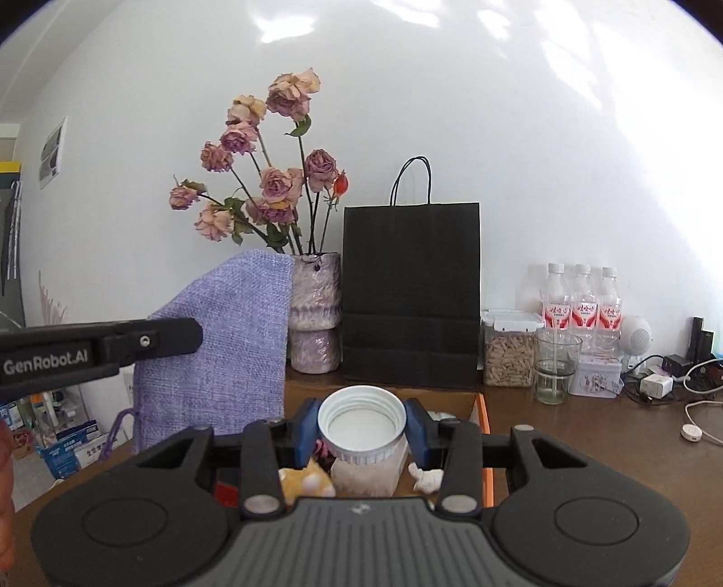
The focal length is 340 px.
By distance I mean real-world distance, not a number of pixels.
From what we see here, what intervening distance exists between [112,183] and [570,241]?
147.0cm

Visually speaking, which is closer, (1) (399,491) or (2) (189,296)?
(2) (189,296)

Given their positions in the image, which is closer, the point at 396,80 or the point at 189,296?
the point at 189,296

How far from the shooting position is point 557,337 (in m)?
0.518

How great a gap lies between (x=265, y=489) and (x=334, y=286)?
60.9 centimetres

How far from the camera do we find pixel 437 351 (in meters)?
0.597

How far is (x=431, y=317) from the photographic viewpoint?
59.1 cm

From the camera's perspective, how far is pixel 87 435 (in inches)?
45.41

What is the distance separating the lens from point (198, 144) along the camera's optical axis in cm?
78.6

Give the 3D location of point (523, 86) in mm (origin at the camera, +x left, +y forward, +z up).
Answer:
(-349, 524, 516)

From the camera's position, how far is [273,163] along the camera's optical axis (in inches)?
28.86

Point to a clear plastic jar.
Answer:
(370, 477)

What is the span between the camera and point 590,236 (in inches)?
22.01

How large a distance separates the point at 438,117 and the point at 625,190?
43.7cm

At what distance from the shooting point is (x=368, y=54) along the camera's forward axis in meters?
0.603

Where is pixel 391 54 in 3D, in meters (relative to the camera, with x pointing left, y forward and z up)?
(-0.067, 0.589, 0.631)

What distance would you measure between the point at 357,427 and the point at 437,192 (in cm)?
61.5

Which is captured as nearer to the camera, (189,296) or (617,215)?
(189,296)
